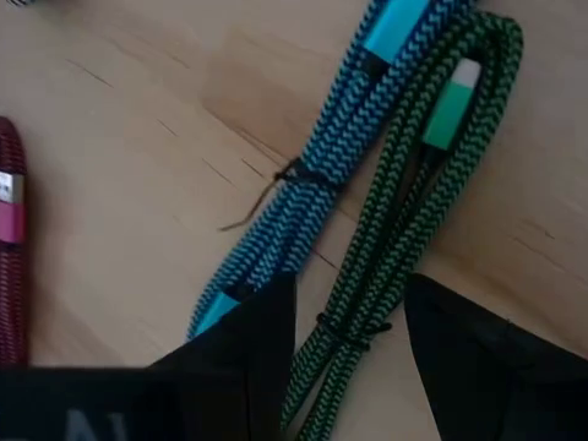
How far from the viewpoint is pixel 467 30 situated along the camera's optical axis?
0.098 meters

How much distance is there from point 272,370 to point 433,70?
0.084 meters

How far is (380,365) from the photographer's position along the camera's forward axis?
0.424ft

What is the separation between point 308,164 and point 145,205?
78mm

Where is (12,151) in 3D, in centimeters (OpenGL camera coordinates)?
(-12.5, 3.1, -18.5)

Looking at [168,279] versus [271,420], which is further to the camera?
[168,279]

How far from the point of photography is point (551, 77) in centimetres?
10.2

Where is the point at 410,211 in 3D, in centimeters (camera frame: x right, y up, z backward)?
(3.3, 0.3, -11.1)

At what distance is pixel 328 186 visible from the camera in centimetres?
12.0

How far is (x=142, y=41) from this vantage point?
6.16 inches

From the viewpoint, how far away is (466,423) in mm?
71

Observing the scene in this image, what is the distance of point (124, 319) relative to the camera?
0.174 meters

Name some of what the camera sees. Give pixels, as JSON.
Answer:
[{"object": "green cable", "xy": [399, 233]}]

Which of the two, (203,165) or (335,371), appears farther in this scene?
(203,165)

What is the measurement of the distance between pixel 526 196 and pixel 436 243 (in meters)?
0.028

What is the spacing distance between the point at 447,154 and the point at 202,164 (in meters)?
0.088

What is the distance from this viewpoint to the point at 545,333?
10.8cm
